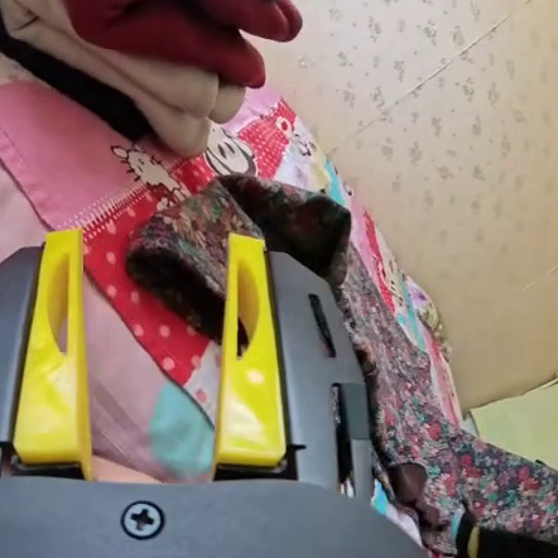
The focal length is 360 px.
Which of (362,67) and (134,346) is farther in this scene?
(362,67)

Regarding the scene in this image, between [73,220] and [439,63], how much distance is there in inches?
80.57

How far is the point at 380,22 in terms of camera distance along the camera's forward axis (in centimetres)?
156.2

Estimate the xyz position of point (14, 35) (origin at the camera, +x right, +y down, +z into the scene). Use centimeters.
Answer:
(-22.9, -23.0, 21.7)

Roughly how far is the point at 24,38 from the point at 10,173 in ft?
0.566

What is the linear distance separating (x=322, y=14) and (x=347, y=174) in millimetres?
865

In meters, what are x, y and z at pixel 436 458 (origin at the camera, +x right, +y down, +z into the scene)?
(0.386, 0.407, 0.768)

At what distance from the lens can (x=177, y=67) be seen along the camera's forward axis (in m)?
0.298

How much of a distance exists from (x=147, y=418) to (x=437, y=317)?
2044 millimetres

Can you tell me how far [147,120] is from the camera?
36.8 centimetres

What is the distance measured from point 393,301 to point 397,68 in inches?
46.20

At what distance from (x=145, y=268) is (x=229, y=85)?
0.777 feet

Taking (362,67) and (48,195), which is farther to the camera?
(362,67)

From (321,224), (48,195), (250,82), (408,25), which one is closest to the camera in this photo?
(48,195)

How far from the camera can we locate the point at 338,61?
1684mm

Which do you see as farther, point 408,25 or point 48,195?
point 408,25

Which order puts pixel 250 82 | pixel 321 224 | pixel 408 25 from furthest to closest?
1. pixel 408 25
2. pixel 321 224
3. pixel 250 82

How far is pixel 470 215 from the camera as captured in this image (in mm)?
2003

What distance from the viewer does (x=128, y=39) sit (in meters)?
0.233

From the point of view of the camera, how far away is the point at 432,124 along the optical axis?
1792 mm

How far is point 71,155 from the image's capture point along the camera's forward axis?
23.6 cm

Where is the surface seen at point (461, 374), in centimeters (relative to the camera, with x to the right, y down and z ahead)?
(137.6, 69.5, 253.2)

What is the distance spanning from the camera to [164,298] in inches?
10.28
